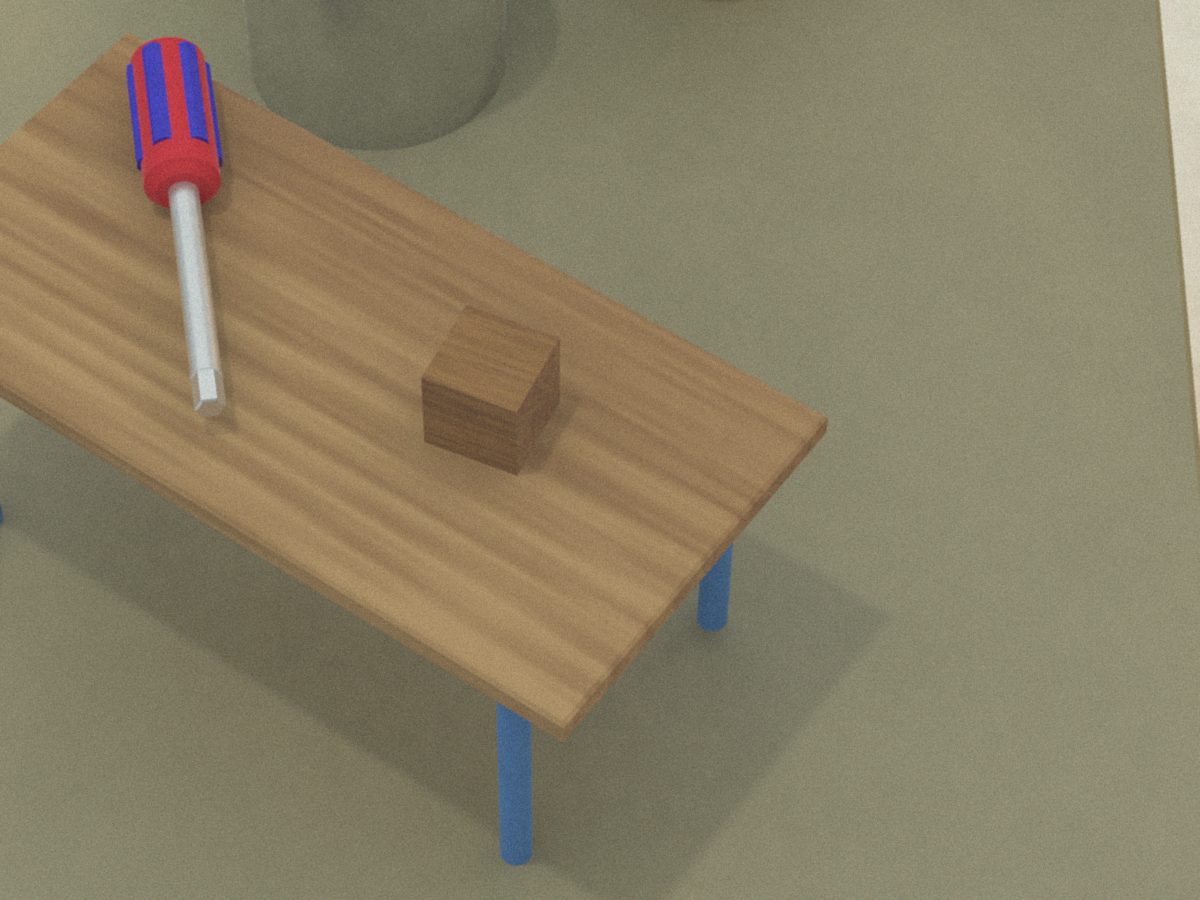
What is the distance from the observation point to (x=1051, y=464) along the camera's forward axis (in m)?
0.925

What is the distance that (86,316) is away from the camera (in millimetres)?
829

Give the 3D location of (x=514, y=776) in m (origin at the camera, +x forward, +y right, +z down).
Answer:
(0.808, -0.021, 0.082)

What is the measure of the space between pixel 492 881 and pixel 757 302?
0.211 metres

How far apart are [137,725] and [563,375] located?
0.155 m

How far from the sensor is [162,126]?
841 millimetres

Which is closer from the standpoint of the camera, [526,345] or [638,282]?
[526,345]

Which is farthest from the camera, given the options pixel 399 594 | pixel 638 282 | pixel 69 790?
pixel 638 282

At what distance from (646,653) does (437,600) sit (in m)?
0.121

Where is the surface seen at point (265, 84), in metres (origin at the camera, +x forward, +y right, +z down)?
(0.999, -0.103, -0.113)

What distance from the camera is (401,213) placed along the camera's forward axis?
852mm

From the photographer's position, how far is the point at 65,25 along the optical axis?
3.369 feet

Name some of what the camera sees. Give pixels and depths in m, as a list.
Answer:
- block [491, 389]: 0.784 m

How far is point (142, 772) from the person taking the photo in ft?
2.818

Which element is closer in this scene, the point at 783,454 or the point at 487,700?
the point at 783,454

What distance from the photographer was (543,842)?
84.7 cm

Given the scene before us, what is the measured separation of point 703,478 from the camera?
0.800m

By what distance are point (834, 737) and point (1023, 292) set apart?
0.555 feet
